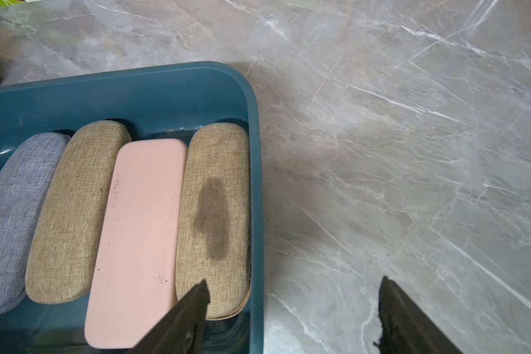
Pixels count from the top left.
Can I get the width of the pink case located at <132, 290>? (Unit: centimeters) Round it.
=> 7 centimeters.
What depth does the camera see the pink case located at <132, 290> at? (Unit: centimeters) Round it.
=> 18 centimeters.
